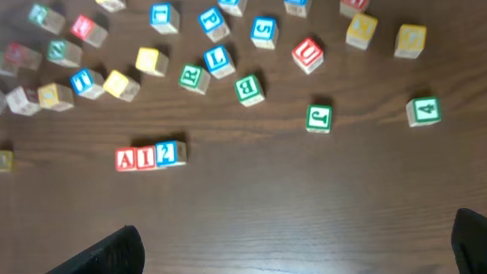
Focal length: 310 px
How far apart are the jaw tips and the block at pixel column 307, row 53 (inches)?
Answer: 13.1
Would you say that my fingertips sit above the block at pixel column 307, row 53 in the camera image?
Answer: no
